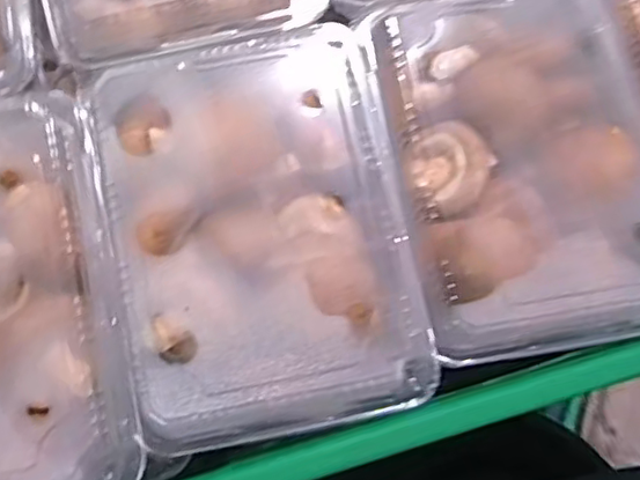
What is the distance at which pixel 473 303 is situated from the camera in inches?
11.49

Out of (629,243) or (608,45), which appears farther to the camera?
(608,45)

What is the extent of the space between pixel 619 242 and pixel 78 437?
9.22 inches

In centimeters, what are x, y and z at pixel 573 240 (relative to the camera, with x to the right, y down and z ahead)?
(10.7, 0.0, 30.2)

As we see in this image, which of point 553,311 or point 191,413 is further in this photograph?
point 553,311

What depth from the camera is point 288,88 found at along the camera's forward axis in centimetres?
31.8

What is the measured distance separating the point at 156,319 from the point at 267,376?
0.049 meters

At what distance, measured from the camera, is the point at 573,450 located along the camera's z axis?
0.648m

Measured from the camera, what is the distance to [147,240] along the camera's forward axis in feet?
0.935

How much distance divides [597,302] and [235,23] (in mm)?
205

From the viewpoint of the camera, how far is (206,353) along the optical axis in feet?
0.869

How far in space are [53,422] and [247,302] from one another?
0.085 meters

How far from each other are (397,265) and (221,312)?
74 mm

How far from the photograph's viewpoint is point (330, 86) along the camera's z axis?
0.323 m

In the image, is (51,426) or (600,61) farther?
(600,61)

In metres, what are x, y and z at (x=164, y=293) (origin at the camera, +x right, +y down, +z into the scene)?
(-0.062, 0.021, 0.268)

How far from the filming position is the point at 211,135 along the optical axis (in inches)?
11.29

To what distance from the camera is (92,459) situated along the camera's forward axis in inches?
9.69

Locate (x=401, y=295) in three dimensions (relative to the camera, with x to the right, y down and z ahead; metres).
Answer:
(0.032, 0.022, 0.281)

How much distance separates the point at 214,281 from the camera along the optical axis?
0.272m

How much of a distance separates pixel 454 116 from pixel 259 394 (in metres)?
0.165

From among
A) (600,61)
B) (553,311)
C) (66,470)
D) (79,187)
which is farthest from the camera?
(600,61)

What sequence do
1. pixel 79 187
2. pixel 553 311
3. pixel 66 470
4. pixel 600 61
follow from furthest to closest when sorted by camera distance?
1. pixel 600 61
2. pixel 553 311
3. pixel 79 187
4. pixel 66 470
